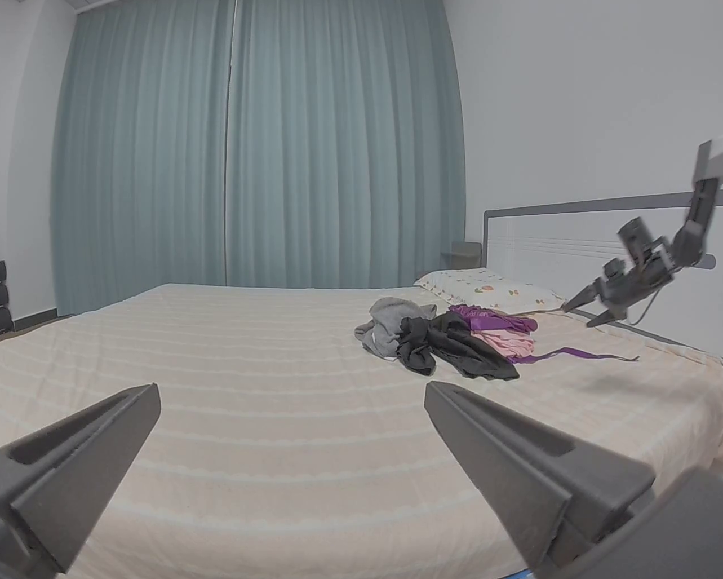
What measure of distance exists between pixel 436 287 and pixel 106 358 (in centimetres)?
144.2

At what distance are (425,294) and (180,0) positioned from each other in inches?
113.01

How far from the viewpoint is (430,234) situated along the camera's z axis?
2067 millimetres

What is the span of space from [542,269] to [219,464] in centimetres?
145.2

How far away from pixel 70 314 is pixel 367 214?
2.566m

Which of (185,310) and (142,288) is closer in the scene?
(185,310)

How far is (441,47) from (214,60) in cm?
173.0

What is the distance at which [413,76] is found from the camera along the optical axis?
1.807 m

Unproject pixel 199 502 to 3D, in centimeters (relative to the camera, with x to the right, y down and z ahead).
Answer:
(-18.3, 27.5, 28.7)

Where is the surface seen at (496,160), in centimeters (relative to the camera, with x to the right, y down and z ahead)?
(84.1, -73.6, 162.7)

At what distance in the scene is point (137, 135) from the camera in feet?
4.979

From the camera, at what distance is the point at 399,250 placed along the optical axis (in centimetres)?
204.5

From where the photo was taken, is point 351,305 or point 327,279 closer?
point 351,305

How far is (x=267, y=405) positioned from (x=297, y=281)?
1.479m

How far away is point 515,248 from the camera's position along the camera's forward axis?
4.950 ft

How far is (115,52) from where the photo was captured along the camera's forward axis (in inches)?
51.45

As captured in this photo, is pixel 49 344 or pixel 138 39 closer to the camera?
pixel 49 344

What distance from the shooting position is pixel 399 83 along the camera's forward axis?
1.800 m

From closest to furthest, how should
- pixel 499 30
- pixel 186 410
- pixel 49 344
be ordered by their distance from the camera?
pixel 186 410 → pixel 49 344 → pixel 499 30

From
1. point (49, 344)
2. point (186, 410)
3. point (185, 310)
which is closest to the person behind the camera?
point (186, 410)

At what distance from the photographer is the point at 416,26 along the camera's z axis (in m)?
1.722

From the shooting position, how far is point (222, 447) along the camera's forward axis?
0.393 meters

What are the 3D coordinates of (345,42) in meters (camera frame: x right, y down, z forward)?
(-0.026, -1.766, 1.667)
